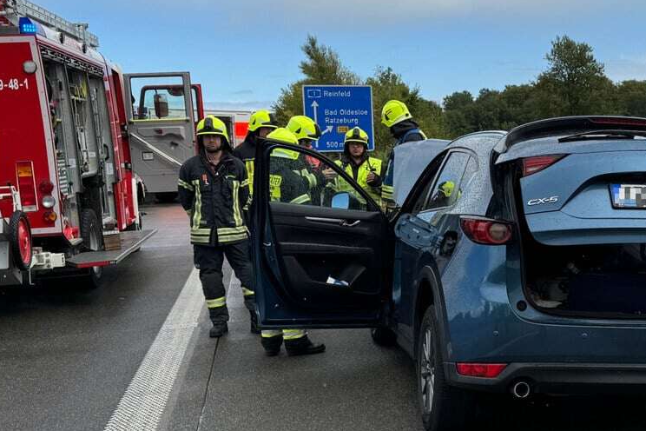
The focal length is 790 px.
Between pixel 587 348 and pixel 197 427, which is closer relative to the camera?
pixel 587 348

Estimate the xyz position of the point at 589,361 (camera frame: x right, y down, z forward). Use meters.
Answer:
(1.16, 0.64, 3.47)

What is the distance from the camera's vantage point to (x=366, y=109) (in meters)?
19.6

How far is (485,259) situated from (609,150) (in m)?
0.71

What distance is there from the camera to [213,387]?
5.24 metres

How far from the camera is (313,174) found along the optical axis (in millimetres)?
5856

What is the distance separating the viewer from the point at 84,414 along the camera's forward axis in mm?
4796

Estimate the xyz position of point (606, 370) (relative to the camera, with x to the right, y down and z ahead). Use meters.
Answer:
(1.23, 0.67, 3.46)

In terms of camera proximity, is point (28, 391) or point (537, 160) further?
point (28, 391)

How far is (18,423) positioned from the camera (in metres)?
4.65

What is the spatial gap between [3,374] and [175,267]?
482 cm

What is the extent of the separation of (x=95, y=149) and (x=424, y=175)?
640 centimetres

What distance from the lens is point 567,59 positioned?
226ft

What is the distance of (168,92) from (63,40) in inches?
383

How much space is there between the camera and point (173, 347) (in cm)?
638

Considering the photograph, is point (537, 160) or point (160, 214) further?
point (160, 214)

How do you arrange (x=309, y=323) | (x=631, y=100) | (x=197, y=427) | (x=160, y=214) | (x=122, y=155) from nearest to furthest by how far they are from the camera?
1. (x=197, y=427)
2. (x=309, y=323)
3. (x=122, y=155)
4. (x=160, y=214)
5. (x=631, y=100)

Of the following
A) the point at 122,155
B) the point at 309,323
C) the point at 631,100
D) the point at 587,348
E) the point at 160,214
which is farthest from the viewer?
the point at 631,100

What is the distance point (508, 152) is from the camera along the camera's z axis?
3.73m

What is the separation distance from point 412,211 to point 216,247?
2.19 meters

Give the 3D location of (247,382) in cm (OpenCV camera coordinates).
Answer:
(-51, 113, 534)

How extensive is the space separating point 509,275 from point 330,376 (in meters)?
2.18

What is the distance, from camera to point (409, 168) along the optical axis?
20.9 ft
